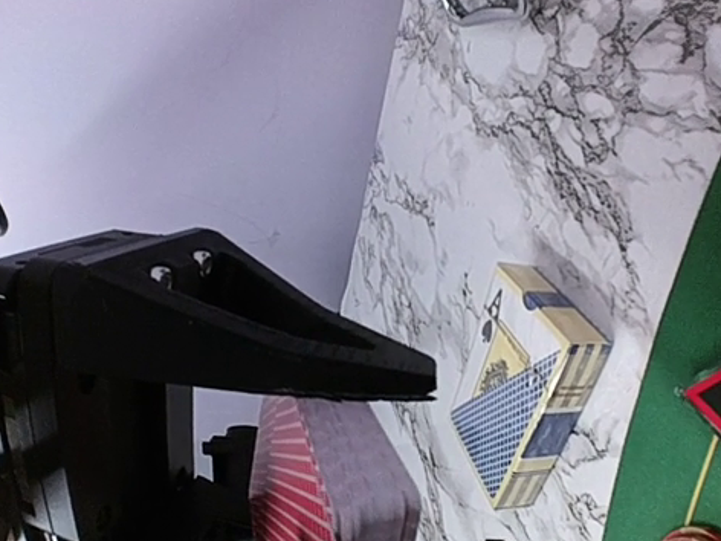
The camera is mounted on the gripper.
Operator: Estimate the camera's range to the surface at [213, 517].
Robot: Depth: 15.1 cm.
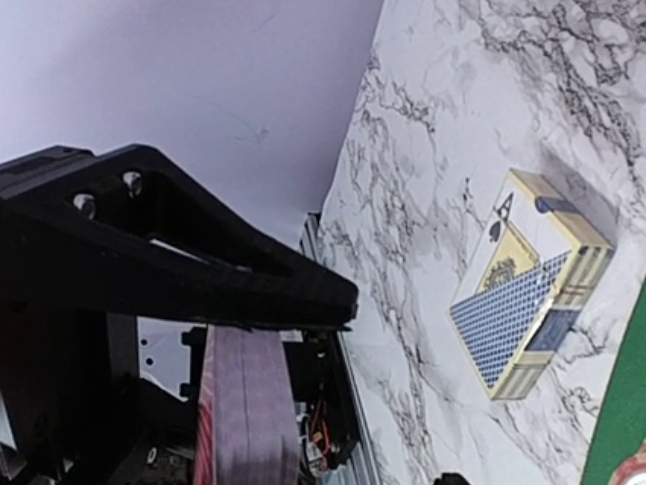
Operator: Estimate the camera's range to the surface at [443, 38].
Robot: Depth: 35.2 cm.
